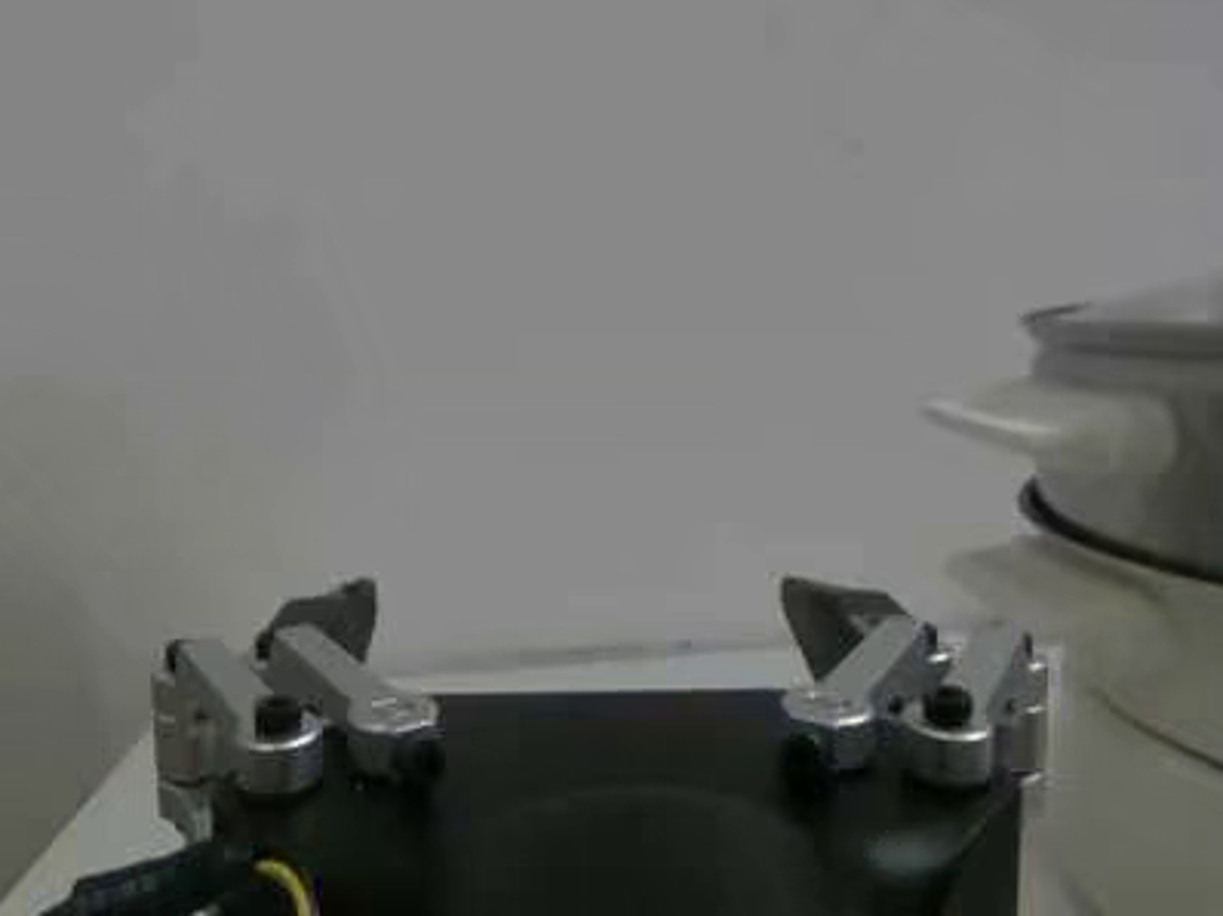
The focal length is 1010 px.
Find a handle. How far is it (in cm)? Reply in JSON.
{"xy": [1095, 434], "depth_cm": 29.6}
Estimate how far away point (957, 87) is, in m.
0.654
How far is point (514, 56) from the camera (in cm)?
64.8
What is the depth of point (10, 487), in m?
0.656
